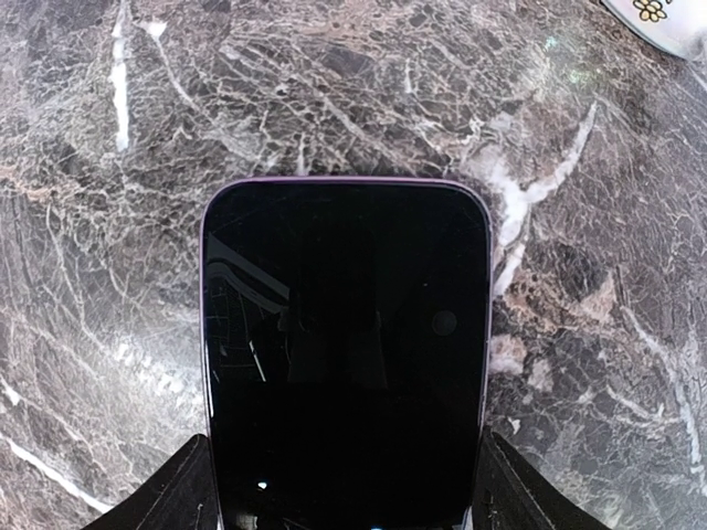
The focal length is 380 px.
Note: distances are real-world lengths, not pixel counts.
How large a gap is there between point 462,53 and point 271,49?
0.179 feet

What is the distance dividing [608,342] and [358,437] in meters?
0.080

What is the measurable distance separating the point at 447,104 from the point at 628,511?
0.161 meters

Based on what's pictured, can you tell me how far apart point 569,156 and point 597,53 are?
0.141 ft

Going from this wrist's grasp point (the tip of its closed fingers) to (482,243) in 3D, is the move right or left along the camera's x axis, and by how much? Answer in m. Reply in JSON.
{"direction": "right", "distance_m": 0.035}

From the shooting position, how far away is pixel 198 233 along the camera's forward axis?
96 mm

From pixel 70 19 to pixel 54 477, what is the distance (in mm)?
172

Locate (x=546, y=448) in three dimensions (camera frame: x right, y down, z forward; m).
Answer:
(0.062, 0.056, 0.096)

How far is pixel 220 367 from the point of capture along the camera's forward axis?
0.093 m

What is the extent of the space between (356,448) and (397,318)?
0.121 feet

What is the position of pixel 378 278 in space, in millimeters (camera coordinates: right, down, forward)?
(9, 3, 92)

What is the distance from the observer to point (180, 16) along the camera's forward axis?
9.4 centimetres

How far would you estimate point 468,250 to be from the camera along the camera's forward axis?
0.092 m

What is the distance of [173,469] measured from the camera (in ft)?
0.239

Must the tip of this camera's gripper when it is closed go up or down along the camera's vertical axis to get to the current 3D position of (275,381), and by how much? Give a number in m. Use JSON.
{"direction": "up", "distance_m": 0.022}

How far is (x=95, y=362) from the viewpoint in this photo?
9.7 cm

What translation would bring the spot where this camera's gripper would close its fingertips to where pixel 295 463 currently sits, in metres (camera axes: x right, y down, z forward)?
(-0.013, 0.002, 0.000)

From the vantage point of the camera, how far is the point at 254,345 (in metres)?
0.093

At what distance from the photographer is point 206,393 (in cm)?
9.5

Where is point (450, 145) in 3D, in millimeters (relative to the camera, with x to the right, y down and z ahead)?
(28, -32, 94)

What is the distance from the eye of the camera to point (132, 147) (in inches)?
3.75

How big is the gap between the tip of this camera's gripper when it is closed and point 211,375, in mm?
42
